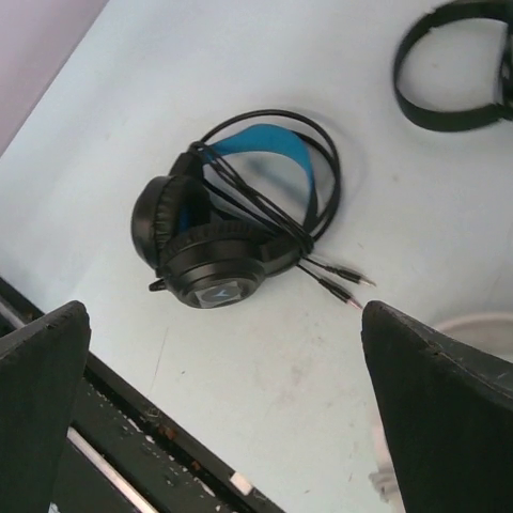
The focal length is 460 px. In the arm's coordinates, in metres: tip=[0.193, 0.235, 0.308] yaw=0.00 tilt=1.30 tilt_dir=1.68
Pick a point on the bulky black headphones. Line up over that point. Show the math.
Bulky black headphones: at (220, 245)
Where the gripper would land: (362, 395)
Gap right in the picture: about -0.092 m
Gap up in the picture: about 0.123 m
Picture right, in the arm's axes = (cos(yaw), sin(yaw)) = (cos(0.00), sin(0.00)) = (1.000, 0.000)
Picture up, in the arm's axes = (-sin(yaw), cos(yaw)) = (0.000, 1.000)
Move = gap right * picture right + gap up * picture up = -0.092 * (1.000, 0.000) + 0.123 * (0.000, 1.000) = (-0.092, 0.123) m
Goal = tip + move = (0.193, 0.235) + (-0.092, 0.123) = (0.101, 0.358) m
Length of the move = sqrt((-0.092)^2 + 0.123^2) = 0.154 m
Lined up before moving (within 0.02 m)? 0.154 >= 0.02, so no
